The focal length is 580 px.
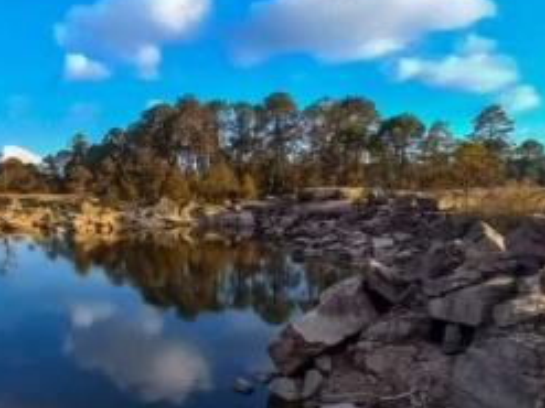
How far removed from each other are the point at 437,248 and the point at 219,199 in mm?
50532

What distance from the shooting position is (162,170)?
225ft

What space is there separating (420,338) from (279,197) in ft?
164

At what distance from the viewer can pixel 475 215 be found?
26.1m

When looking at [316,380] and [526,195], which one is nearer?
[316,380]

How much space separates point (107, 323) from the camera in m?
17.7

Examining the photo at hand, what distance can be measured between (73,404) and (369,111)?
59213 mm

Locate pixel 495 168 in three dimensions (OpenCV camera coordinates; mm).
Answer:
(12746, -1960, 36459)

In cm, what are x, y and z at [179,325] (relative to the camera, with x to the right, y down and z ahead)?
(-300, 386, 1800)

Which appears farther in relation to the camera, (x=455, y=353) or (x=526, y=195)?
(x=526, y=195)

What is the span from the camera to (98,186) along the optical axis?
73.1m

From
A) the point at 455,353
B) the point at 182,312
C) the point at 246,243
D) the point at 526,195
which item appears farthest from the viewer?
the point at 246,243

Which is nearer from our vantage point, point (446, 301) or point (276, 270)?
point (446, 301)

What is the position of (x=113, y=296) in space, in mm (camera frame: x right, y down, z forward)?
(-6245, 3631, 21869)

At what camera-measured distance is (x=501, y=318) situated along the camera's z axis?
11075 millimetres

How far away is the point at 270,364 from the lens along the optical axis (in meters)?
13.9

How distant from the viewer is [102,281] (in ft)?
82.6

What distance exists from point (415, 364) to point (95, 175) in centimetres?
7141

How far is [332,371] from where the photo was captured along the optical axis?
39.8ft

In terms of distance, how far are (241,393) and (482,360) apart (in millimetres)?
4673

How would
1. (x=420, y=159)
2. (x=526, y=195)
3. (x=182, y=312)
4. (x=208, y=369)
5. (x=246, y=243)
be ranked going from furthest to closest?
1. (x=420, y=159)
2. (x=246, y=243)
3. (x=526, y=195)
4. (x=182, y=312)
5. (x=208, y=369)

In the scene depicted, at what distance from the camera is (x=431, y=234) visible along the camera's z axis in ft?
101

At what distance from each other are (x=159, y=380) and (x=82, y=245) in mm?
27365
